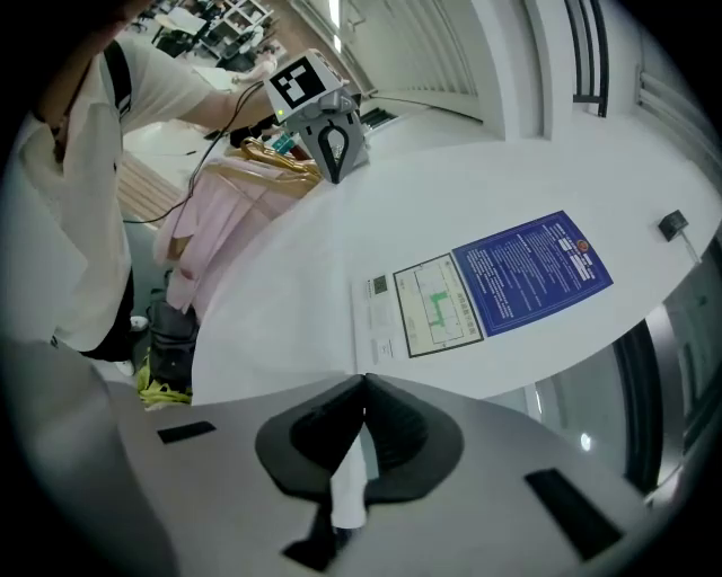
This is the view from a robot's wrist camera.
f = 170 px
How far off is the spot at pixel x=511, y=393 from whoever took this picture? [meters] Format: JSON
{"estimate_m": 0.311}

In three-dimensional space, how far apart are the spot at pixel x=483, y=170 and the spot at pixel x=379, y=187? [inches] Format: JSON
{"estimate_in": 22.3}

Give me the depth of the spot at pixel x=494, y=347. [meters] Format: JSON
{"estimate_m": 0.371}

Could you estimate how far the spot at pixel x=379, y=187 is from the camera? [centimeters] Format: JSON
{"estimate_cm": 92.4}

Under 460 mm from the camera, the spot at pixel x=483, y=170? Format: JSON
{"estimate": false}

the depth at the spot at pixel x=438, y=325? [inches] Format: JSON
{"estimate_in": 18.5}

